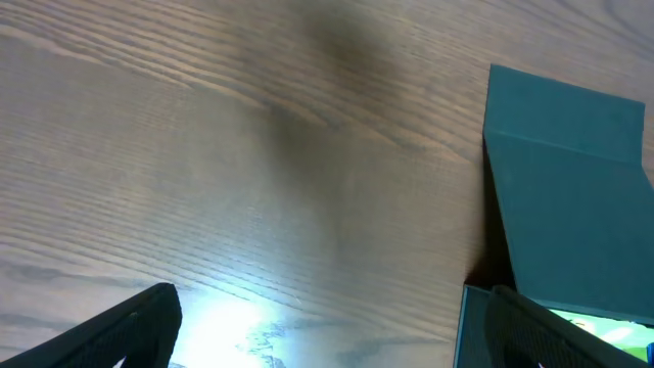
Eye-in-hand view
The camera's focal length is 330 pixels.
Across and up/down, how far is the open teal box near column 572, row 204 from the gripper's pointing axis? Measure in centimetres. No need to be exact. right: 25; down: 9
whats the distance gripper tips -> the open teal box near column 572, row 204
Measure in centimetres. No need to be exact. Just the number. 34
